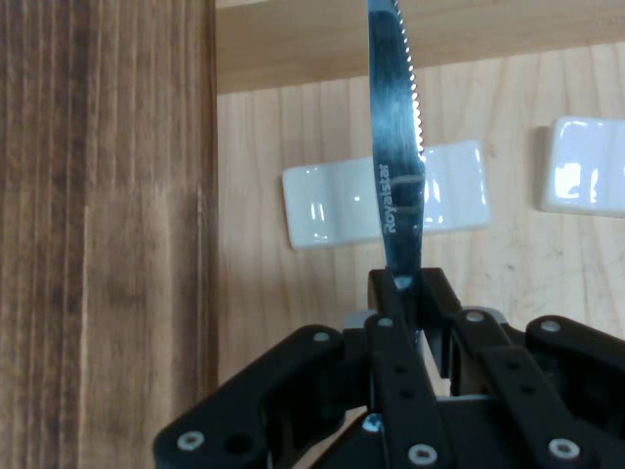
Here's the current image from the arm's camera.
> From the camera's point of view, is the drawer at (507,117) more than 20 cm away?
Yes.
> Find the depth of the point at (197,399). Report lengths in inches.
8.1 in.
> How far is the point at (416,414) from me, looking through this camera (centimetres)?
10.3 cm.
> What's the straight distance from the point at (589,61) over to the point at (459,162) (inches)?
3.4 in.
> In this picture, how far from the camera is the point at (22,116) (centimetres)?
24.4 cm.
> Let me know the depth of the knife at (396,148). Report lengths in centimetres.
18.4 cm.
